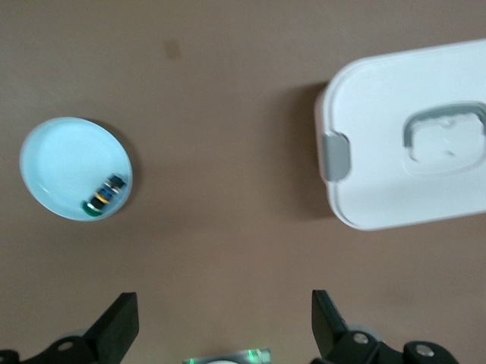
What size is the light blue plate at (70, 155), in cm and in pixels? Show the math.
Real span ≈ 19.4 cm
Edge pixels: (23, 142), (128, 195)
Apparent span = sqrt((128 - 23)^2 + (195 - 142)^2) = 118 px
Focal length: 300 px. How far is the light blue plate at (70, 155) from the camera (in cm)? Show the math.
Distance from the camera = focal length * real span / apparent span = 300 * 19.4 / 118 = 49.3 cm
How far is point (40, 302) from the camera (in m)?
0.597
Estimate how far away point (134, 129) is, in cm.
51.8
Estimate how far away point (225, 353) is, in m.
0.654
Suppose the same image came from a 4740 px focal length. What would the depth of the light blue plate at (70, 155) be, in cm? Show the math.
Distance from the camera = focal length * real span / apparent span = 4740 * 19.4 / 118 = 779.3 cm
